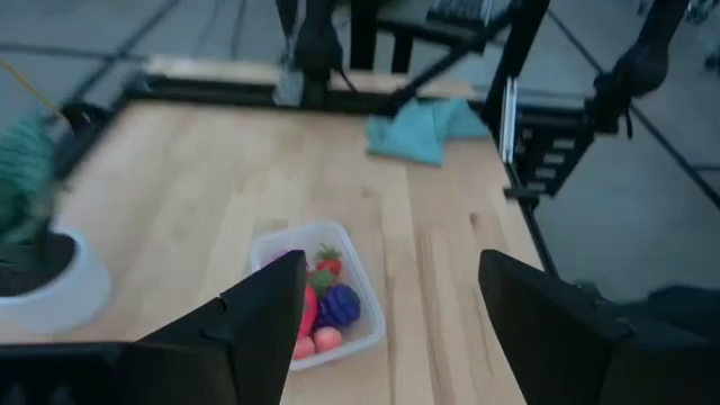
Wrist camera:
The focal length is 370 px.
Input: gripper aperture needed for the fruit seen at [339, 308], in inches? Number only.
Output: 1.8
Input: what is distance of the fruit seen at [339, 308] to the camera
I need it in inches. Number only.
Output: 16.2
